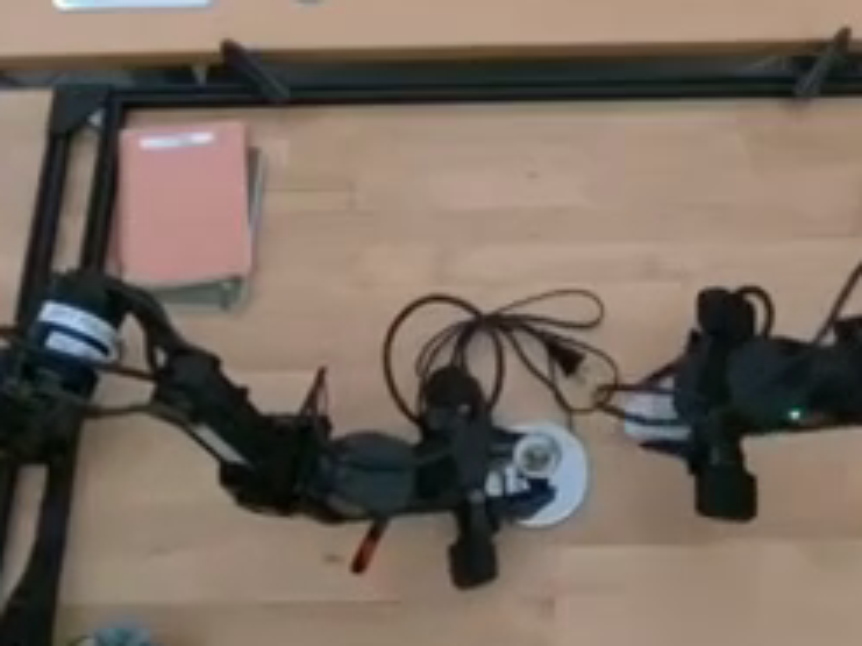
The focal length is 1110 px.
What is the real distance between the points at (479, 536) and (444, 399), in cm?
12.0
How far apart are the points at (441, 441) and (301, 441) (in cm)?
11.6
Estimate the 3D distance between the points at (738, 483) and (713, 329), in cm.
12.4
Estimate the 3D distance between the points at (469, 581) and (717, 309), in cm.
30.3
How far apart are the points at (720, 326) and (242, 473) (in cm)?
40.0
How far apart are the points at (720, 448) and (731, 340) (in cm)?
9.0
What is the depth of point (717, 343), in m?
0.92
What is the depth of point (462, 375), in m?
0.98
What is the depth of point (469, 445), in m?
0.90
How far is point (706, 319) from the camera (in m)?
0.92
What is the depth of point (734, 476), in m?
0.88
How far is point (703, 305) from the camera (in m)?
0.93
